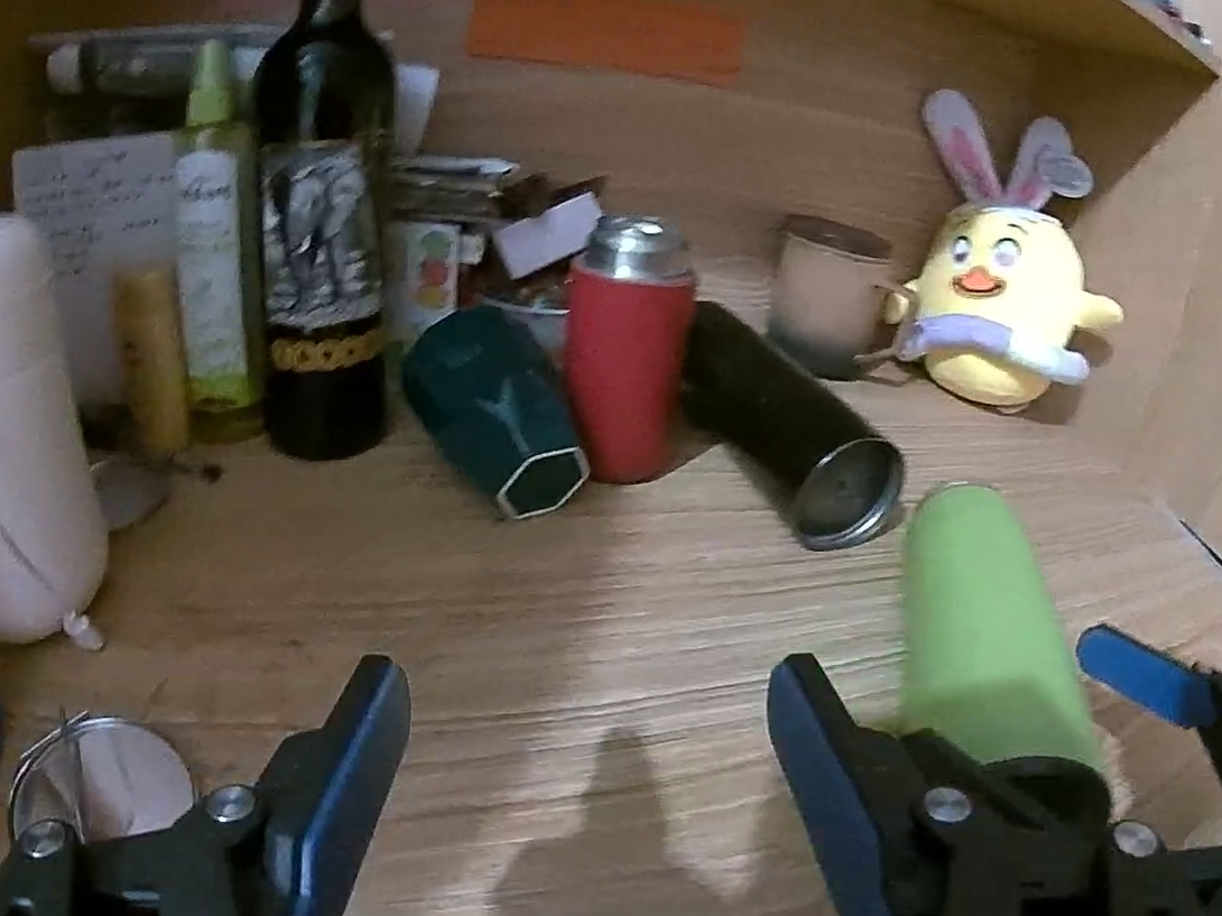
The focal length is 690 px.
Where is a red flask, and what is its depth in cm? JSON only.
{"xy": [631, 302], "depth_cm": 29.9}
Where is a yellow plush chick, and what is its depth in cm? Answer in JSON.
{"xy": [998, 296], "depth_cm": 45.8}
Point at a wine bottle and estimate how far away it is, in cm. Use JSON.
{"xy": [325, 74], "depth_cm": 24.5}
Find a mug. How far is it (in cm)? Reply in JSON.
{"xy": [830, 286], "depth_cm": 47.7}
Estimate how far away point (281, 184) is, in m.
0.26
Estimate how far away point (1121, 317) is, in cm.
40.8
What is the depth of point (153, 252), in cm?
28.5
